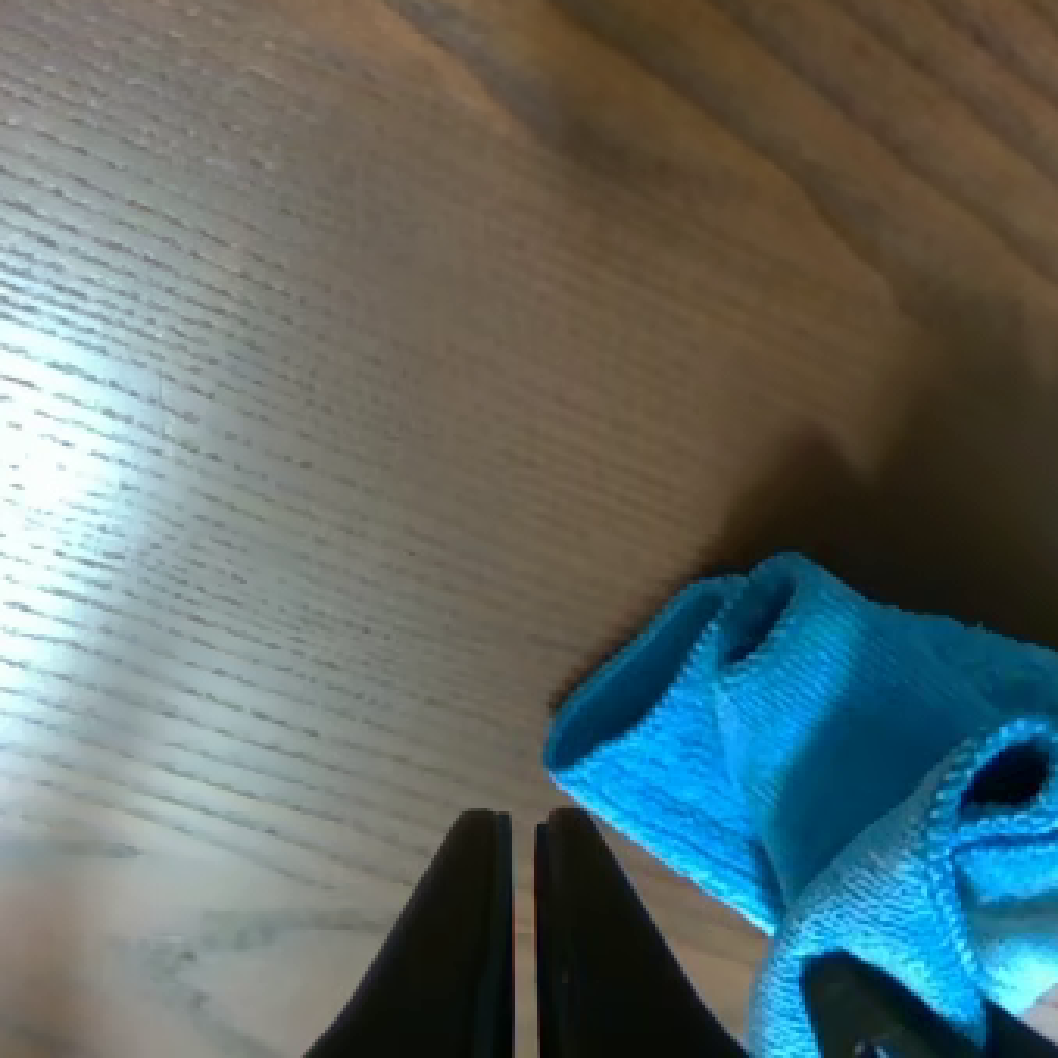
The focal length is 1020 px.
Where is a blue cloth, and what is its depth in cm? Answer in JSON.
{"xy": [940, 803], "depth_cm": 16.9}
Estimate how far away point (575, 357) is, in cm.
20.2
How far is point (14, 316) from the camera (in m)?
0.18
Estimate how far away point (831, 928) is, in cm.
17.9
